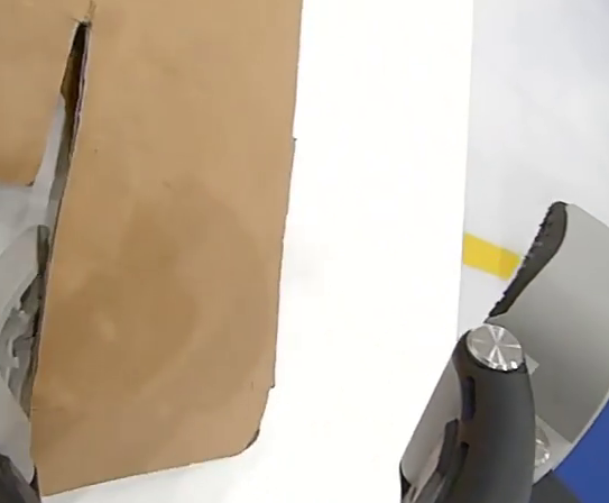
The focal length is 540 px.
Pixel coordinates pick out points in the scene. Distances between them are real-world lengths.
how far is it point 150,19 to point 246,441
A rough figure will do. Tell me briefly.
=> Roughly 5 inches in a straight line.
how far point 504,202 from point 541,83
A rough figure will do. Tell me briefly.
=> ~23 inches
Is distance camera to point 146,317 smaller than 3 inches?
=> no
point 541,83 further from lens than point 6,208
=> yes
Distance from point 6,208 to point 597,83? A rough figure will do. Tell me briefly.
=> About 111 inches.
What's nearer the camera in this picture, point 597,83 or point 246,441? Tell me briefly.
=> Point 246,441, it seems.
